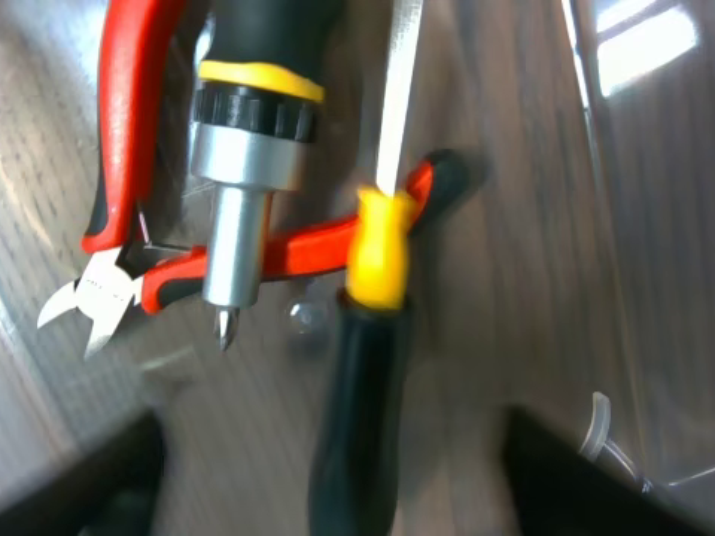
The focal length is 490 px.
lens-to-spot at pixel column 685, row 358 distance (inches) = 5.7
range to the spot at pixel column 413, row 475 (inches) = 5.8
measured depth of the spot at pixel column 371, row 61 (inches) = 4.5
camera-nearest of the spot at pixel column 636, row 67 and the spot at pixel column 248, row 143 = spot at pixel column 248, row 143
the spot at pixel column 685, row 358 to the spot at pixel column 371, row 61 dist (inches) = 4.8
